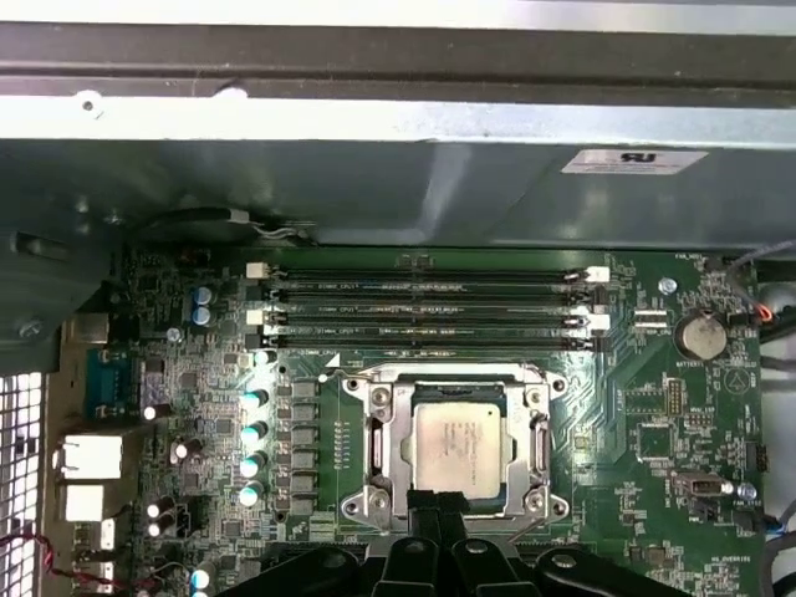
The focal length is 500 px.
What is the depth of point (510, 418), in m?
0.217
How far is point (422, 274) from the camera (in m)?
0.226
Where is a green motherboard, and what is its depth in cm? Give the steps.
Pixel: (637, 345)
Edges: (90, 415), (759, 424)
Span in the image = sqrt((759 - 90)^2 + (424 - 415)^2) = 669 px
Real span ≈ 30.3 cm
Distance from the camera = focal length * real span / span in the image = 500 * 30.3 / 669 = 22.6 cm
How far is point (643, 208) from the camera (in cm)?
16.3
